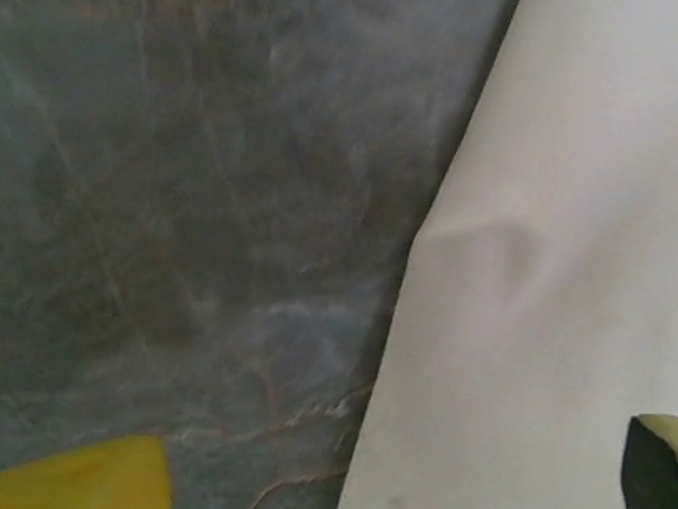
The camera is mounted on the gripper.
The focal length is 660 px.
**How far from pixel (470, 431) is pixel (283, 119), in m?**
They're about 0.073 meters apart.

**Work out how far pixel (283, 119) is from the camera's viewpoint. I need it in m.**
0.104 meters or so.

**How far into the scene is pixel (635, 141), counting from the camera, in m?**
About 0.115 meters.

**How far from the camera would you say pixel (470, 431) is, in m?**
Pixel (470, 431) sits about 0.133 meters away.

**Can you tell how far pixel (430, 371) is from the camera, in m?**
Pixel (430, 371) sits about 0.126 meters away.

